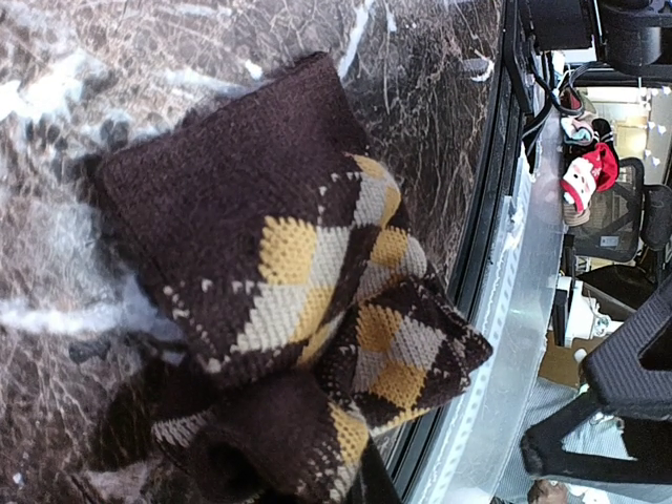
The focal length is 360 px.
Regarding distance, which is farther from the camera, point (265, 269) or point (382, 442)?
point (382, 442)

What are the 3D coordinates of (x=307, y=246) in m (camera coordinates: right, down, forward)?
(-0.004, -0.001, 0.068)

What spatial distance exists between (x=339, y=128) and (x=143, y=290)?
0.062 meters

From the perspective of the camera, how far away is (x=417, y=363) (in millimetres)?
86

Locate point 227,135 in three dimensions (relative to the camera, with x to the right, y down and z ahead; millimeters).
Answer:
(-19, -23, 65)

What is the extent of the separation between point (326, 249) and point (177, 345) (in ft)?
0.123

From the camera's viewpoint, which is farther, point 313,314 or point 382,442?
point 382,442

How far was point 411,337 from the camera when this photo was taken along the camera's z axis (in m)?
0.090

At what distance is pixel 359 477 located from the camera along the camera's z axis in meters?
0.063

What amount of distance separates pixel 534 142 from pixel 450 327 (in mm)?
299

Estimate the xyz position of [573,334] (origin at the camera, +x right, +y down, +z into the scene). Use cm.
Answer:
(63.8, 20.9, 76.6)

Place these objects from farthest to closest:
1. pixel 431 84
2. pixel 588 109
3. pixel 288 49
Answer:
1. pixel 588 109
2. pixel 431 84
3. pixel 288 49

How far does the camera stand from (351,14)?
0.319ft

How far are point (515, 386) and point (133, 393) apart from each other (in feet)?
1.388

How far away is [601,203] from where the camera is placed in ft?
4.263

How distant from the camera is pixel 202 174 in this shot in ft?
0.200

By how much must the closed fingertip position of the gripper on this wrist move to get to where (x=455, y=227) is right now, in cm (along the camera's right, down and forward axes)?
(6.1, -6.7, 7.7)

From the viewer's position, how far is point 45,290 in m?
0.049

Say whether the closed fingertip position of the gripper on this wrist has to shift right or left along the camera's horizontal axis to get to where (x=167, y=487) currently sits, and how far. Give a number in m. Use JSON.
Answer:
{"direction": "left", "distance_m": 0.041}

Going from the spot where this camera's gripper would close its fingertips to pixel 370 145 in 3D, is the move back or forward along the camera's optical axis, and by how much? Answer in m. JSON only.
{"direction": "forward", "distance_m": 0.018}

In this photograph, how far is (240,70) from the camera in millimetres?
73

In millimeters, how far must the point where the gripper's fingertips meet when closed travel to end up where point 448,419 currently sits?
136

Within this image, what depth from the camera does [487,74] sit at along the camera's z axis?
19.7cm

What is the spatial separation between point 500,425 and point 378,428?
0.356m

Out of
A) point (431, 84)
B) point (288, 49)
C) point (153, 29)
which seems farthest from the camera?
point (431, 84)

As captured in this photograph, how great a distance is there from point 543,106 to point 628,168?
1426 mm

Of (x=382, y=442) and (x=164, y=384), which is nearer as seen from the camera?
(x=164, y=384)
